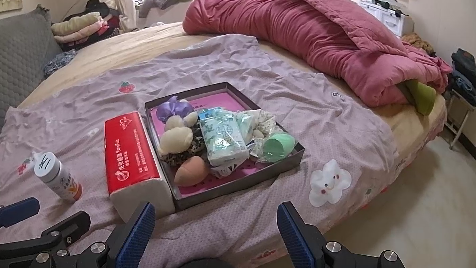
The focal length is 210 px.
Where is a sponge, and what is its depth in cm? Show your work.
Position in the image: (191, 171)
Edge pixels: (182, 163), (199, 183)
Size in pixels = sqrt((199 - 182)^2 + (183 - 163)^2) = 26 px
True size ≈ 3.9 cm
Distance from the camera = focal length * true size / size in pixels = 210 * 3.9 / 26 = 31.5 cm
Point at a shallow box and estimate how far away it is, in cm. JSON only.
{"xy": [287, 161], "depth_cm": 33.0}
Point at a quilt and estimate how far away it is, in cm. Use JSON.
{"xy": [306, 28], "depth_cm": 64.1}
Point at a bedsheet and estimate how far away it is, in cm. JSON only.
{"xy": [306, 127], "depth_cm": 41.1}
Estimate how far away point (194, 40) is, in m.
1.072
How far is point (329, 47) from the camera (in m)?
0.570
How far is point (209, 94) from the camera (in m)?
0.541
